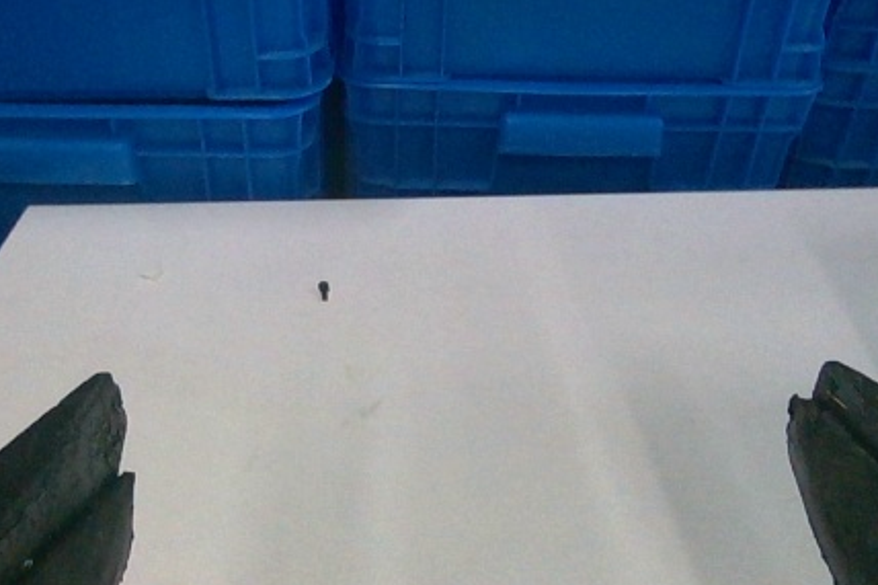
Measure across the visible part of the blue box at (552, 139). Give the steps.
Physical size ≈ 29.2 cm
Edges: (347, 139), (790, 139)
Size in the image = 790 - 347 = 443 px
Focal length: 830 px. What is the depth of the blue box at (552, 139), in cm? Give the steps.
Distance = focal length × physical size / size in the image = 830 × 29.2 / 443 = 54.7 cm
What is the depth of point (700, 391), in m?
0.369
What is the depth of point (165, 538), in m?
0.301
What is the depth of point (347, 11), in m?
0.521
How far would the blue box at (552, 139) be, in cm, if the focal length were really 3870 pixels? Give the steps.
Distance = focal length × physical size / size in the image = 3870 × 29.2 / 443 = 255.1 cm
